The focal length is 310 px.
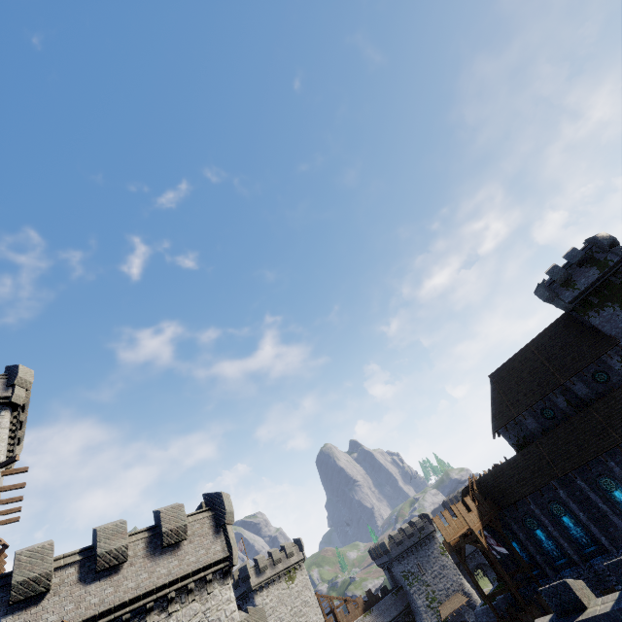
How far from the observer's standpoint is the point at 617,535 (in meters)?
26.1

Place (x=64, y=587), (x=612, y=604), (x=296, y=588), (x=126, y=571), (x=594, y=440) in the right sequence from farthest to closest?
1. (x=296, y=588)
2. (x=594, y=440)
3. (x=126, y=571)
4. (x=64, y=587)
5. (x=612, y=604)

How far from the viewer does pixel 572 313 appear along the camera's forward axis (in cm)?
3300

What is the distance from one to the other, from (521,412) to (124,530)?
122 ft

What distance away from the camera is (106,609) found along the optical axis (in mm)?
14234

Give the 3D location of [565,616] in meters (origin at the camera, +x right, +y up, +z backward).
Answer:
(10.34, -12.44, -12.66)

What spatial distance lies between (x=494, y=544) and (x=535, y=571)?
6.06m

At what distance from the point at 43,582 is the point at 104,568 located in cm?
230

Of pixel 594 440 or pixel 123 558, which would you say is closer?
pixel 123 558

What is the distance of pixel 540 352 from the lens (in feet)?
116

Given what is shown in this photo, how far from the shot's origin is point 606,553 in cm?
2647

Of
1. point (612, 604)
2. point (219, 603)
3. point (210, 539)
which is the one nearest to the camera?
point (612, 604)

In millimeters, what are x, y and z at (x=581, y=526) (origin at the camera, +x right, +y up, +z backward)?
(24206, -19251, -27812)

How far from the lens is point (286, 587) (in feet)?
154

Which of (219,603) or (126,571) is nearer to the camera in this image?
(126,571)

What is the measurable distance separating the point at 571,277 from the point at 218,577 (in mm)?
39755

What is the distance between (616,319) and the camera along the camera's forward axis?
2967 cm

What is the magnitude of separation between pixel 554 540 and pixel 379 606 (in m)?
37.0

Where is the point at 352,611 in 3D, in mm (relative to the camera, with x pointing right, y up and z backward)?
(6674, -48601, -50250)

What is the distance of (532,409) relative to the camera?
33344mm

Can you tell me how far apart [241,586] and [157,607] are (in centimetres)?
3930

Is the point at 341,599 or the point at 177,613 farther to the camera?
the point at 341,599

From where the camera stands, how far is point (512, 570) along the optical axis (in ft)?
94.0
